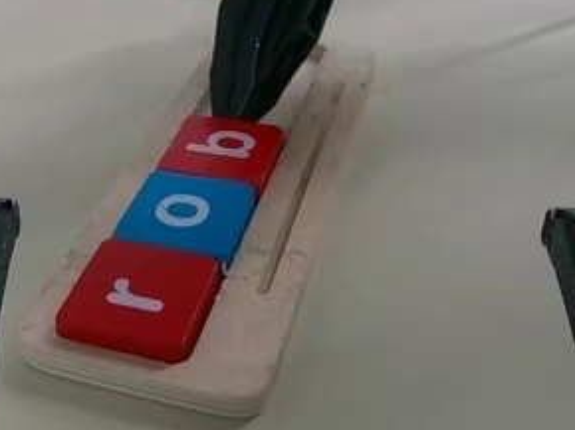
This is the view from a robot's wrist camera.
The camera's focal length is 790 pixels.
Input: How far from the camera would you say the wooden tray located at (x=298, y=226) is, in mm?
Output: 219 mm
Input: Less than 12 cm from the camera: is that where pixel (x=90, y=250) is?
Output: no
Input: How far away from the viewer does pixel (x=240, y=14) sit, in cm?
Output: 24.4 cm
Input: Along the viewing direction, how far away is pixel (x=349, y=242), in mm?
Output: 232 mm
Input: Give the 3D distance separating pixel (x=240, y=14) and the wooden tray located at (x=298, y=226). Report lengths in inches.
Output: 2.9 in
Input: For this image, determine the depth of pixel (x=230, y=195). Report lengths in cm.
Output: 21.7 cm
